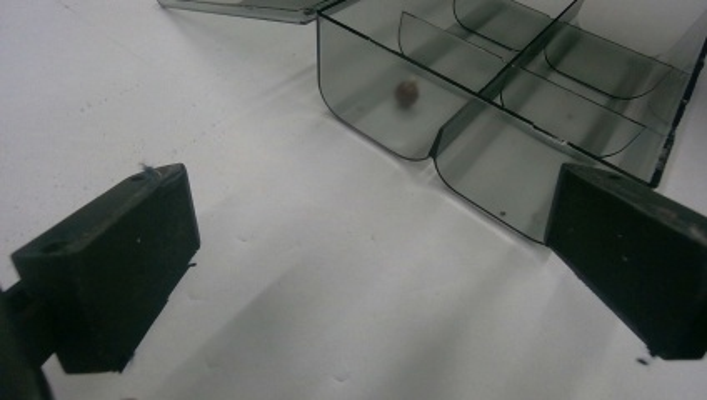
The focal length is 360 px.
Depth to the small brown bead at (406,94), please. Use centimetres. Use a full sentence. Answer: The camera is separated from the small brown bead at (406,94) by 12.8cm.
Give the depth of the box at (466,107) relative to the camera. Use centimetres. Use a full sentence. Answer: The distance between the lens and the box at (466,107) is 11.6cm.
Which of these is closer to the viewer: the spot at pixel (305,229) or the spot at pixel (254,52)? Use a full sentence. Answer: Of the spot at pixel (305,229) and the spot at pixel (254,52), nearest the camera position is the spot at pixel (305,229).
